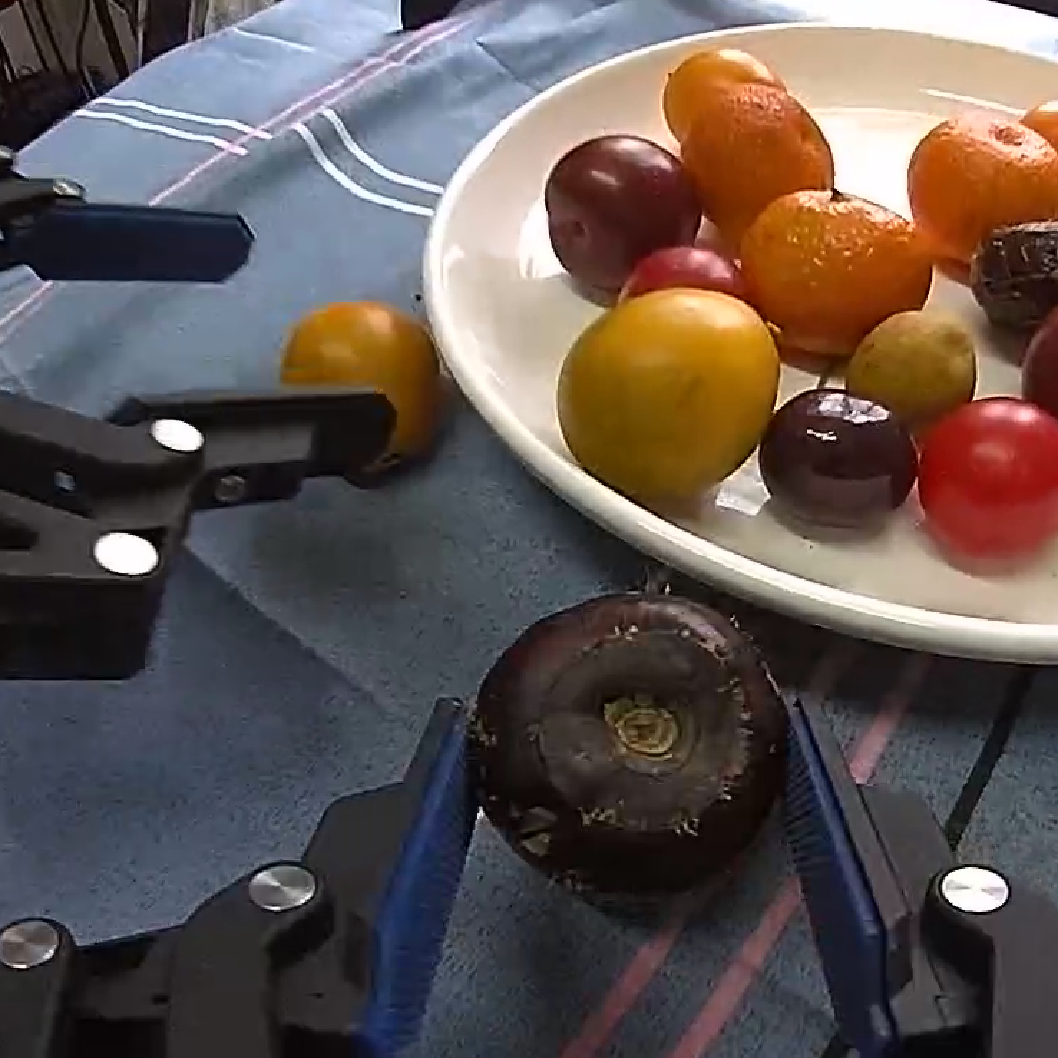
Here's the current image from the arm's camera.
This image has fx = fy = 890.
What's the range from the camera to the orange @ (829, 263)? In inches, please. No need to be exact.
The orange @ (829, 263) sits about 7 inches away.
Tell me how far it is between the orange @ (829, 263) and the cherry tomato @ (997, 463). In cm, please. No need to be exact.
Around 6 centimetres, point to point.
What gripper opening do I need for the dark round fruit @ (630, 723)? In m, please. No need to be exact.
Best guess: 0.04 metres.
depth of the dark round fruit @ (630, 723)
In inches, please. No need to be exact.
Approximately 4 inches.
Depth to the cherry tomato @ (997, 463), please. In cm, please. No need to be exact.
That's 15 centimetres.
